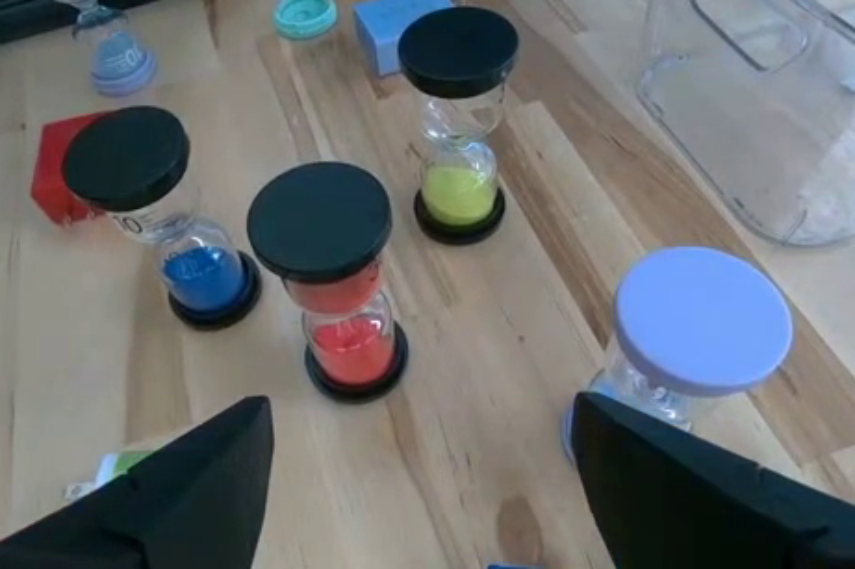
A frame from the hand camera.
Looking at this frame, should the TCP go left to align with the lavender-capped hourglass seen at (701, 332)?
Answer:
no
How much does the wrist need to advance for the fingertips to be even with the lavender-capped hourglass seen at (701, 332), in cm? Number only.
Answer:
5.0
